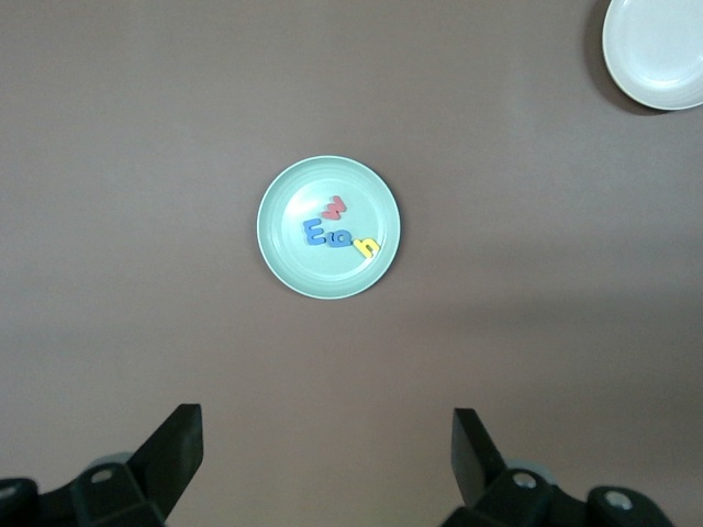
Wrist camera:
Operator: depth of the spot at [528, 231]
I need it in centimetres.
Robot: 61.2
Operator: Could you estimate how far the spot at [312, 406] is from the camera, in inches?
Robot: 25.7
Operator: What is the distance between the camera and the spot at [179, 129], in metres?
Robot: 0.603
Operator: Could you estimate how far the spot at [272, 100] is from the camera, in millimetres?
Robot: 595
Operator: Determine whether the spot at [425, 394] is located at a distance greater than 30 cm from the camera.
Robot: yes
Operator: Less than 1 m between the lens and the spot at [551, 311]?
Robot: yes
